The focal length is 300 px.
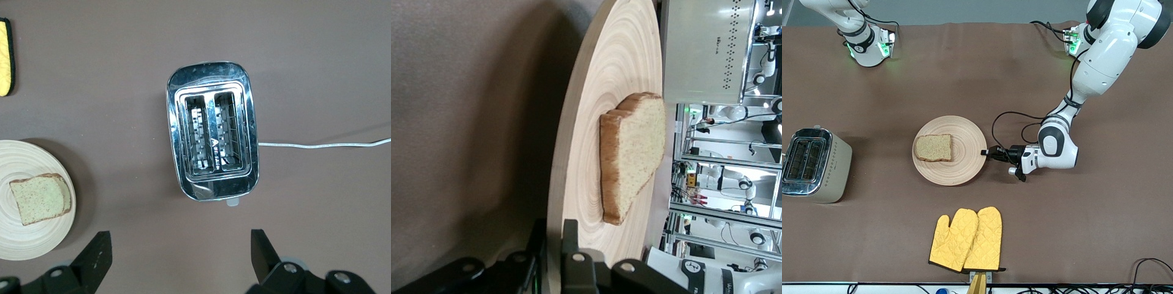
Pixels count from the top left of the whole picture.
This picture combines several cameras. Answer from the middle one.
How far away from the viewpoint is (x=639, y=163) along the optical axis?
0.315 metres

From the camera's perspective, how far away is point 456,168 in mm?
131

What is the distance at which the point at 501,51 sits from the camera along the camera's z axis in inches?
5.96

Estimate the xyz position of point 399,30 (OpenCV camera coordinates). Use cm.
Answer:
(-6.6, -4.1, 9.8)

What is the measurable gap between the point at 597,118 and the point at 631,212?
150mm

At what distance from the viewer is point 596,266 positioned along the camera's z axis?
123 millimetres

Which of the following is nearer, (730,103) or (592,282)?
(592,282)

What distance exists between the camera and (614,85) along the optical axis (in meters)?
0.259

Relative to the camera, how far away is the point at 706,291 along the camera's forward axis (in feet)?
2.373

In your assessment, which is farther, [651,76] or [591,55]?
[651,76]

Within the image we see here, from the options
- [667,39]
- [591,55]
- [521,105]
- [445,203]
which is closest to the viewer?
[445,203]

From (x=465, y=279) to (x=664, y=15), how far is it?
0.614 metres

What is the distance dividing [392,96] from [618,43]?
0.182 m

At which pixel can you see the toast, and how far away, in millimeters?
(632, 151), 289 millimeters

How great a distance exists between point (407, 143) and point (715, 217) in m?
1.484

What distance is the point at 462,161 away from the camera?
0.441 feet

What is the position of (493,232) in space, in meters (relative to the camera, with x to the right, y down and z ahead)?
(-0.051, 0.047, 0.162)

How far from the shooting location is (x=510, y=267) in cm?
11.2
